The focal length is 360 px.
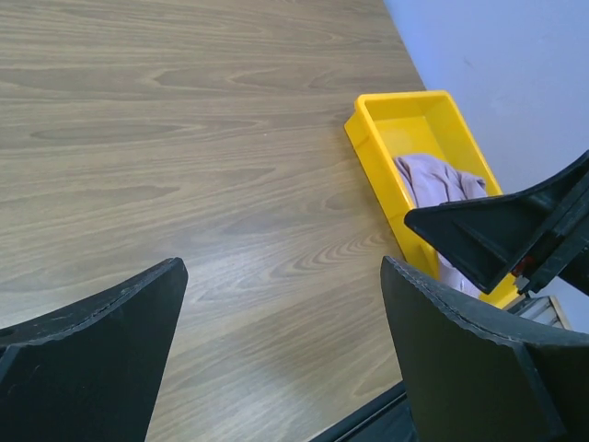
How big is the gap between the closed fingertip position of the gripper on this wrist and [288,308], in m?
0.293

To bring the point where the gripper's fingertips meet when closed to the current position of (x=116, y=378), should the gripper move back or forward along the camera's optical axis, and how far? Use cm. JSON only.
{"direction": "back", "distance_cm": 5.7}

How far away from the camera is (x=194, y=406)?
347 millimetres

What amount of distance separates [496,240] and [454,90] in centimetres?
62.0

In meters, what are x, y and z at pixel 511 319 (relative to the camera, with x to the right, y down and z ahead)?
(0.049, 0.021, 0.082)

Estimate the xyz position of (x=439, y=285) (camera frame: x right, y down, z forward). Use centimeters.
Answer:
(4.3, 1.8, 10.7)

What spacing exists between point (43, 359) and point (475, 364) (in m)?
0.084

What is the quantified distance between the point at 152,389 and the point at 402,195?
0.448 m

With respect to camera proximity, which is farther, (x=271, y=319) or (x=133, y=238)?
(x=271, y=319)

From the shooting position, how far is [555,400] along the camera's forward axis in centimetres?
5.5

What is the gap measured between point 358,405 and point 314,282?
15.6 centimetres

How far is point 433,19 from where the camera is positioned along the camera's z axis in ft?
2.438

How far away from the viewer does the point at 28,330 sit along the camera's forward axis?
0.076 metres

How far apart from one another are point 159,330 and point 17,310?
272mm

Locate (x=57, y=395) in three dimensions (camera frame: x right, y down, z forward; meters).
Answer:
(-0.047, 0.033, 0.070)

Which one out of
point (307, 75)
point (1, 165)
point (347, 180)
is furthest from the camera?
point (307, 75)

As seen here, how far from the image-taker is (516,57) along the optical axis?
64.0 cm

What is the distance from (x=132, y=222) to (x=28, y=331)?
1.071ft

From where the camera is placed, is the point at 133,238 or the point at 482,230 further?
the point at 133,238

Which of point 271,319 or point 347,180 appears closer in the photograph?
point 271,319

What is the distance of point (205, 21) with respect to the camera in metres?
0.524

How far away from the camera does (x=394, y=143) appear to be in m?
0.634

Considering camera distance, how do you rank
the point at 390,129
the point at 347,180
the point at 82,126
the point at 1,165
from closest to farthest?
the point at 1,165
the point at 82,126
the point at 347,180
the point at 390,129

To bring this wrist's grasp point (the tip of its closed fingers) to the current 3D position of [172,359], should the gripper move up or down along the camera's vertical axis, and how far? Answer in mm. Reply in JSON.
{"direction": "down", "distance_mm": 115}

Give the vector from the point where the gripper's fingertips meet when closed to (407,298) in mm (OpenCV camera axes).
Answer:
(41, 7, -34)

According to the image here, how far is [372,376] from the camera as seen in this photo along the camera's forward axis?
45.3 cm

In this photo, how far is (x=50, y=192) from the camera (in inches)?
13.83
